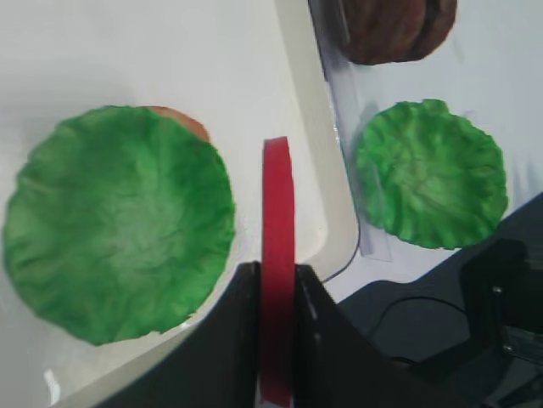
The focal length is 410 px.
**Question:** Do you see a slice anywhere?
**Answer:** Yes.

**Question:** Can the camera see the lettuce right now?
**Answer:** Yes.

